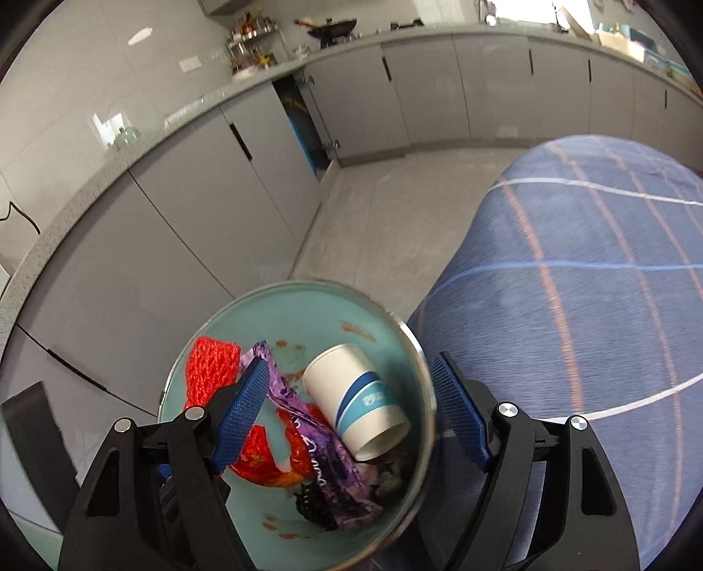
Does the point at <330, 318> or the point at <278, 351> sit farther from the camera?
The point at <278, 351>
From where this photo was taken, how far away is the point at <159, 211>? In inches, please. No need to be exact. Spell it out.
Nineteen inches
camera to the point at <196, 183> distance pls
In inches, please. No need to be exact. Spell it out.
Twenty-three inches
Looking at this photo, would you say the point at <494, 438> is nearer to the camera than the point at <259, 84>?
Yes
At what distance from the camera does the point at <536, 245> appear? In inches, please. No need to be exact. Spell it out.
Six inches
